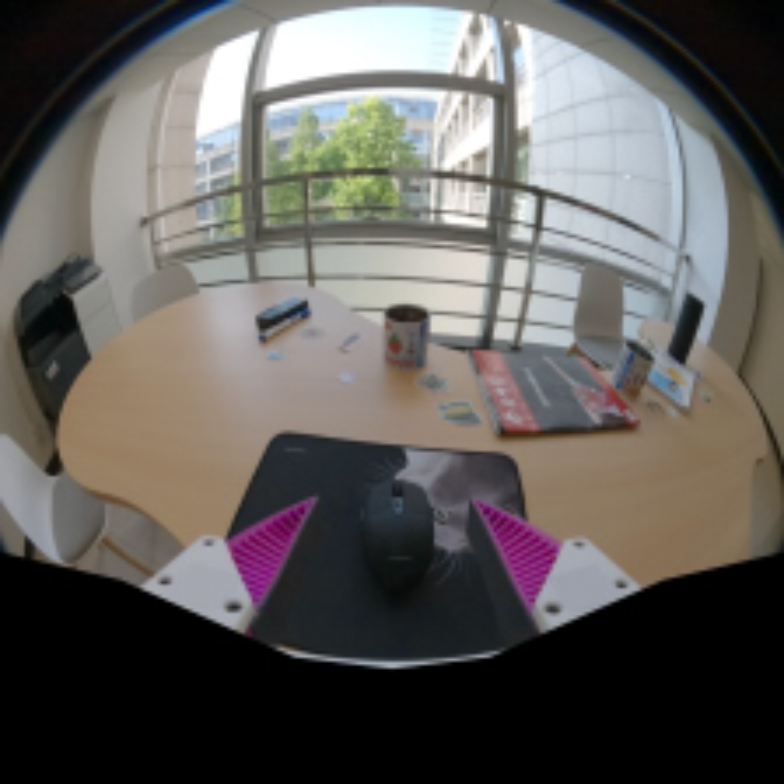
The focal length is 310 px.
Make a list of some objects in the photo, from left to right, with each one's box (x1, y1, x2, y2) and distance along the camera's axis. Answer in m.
- white chair: [130, 266, 200, 322]; 1.026 m
- black mouse pad: [231, 434, 539, 658]; 0.212 m
- black computer mouse: [360, 480, 434, 592]; 0.243 m
- mug: [385, 304, 430, 368]; 0.454 m
- small sticker: [416, 374, 448, 392]; 0.472 m
- small sticker: [438, 402, 483, 424]; 0.420 m
- red and black book: [469, 346, 640, 434]; 0.451 m
- white chair: [574, 262, 623, 368]; 1.208 m
- mug: [612, 340, 654, 396]; 0.422 m

